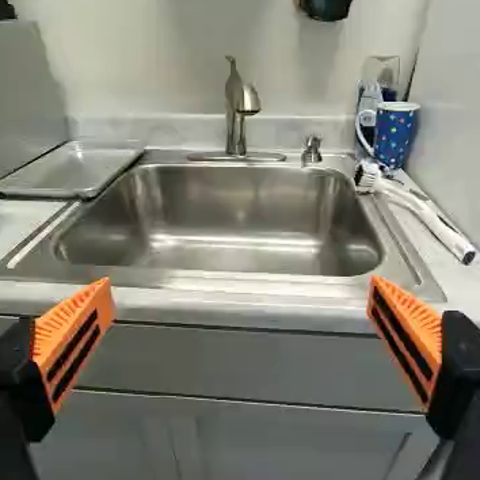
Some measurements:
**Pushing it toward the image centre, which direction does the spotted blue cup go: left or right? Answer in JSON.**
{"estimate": "left"}

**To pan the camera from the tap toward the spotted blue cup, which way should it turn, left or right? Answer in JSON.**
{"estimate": "right"}

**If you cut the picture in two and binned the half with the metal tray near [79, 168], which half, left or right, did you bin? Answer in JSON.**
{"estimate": "left"}

